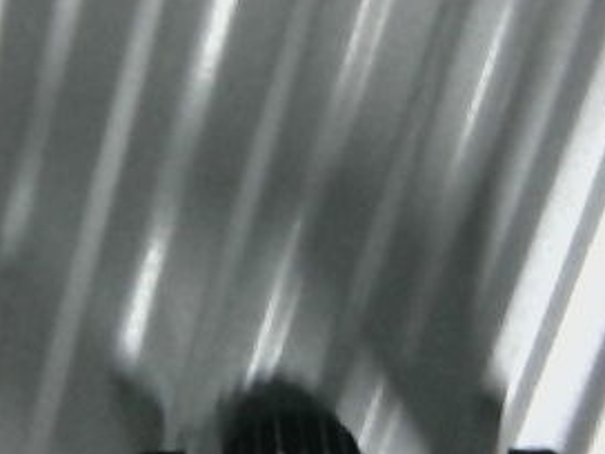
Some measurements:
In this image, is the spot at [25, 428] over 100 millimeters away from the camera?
yes
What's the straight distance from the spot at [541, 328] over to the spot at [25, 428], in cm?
approx. 8 centimeters
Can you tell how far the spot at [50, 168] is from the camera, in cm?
approx. 14 centimeters
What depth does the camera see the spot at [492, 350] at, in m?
approx. 0.16 meters
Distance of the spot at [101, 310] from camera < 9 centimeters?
no
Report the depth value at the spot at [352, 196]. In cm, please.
approx. 15 centimeters
